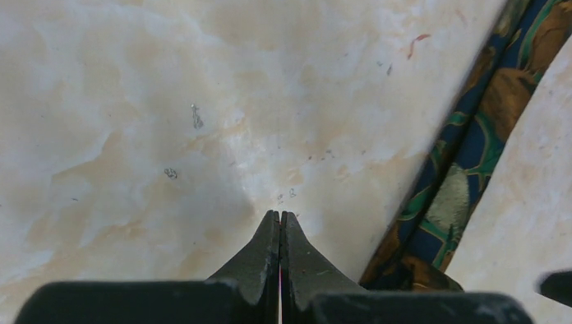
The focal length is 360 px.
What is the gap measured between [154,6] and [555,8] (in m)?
0.251

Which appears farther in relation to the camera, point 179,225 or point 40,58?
point 179,225

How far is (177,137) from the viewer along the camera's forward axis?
0.481 ft

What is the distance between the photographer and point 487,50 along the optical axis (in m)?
0.226

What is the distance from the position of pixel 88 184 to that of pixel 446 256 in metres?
0.188

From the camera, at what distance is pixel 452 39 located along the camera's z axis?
214 millimetres

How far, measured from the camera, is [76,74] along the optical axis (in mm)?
129

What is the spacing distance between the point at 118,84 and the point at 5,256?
7.4cm

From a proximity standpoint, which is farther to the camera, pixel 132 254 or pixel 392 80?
pixel 392 80

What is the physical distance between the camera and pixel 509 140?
0.247 m

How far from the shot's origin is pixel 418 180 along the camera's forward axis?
0.686 feet

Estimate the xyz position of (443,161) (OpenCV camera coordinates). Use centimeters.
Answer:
(9.2, 0.0, 20.9)

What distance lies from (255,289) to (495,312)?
49mm

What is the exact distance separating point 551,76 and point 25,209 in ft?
1.084

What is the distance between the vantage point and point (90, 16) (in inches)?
5.10

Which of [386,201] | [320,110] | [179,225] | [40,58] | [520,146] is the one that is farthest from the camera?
[520,146]

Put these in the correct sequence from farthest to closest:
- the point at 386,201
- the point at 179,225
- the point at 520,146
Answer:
the point at 520,146 > the point at 386,201 > the point at 179,225

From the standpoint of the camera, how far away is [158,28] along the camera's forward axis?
140 millimetres

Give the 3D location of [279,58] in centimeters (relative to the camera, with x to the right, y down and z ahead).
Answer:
(-0.3, -4.7, 16.5)

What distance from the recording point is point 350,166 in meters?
0.187

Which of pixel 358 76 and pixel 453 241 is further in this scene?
pixel 453 241

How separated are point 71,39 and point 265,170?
91 mm

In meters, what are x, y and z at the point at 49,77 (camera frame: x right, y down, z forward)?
(-0.084, -0.030, 0.125)
